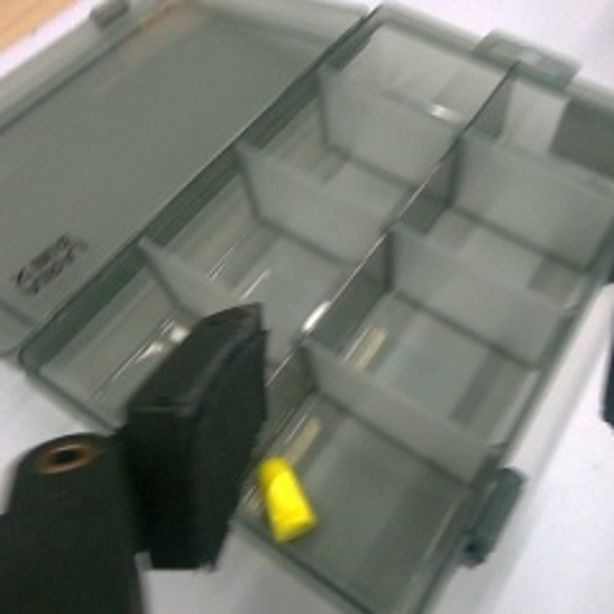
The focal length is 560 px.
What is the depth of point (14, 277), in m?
0.199
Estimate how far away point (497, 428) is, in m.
0.190
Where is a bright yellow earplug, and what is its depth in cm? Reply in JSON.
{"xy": [292, 518], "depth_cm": 16.2}
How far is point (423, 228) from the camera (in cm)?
21.7
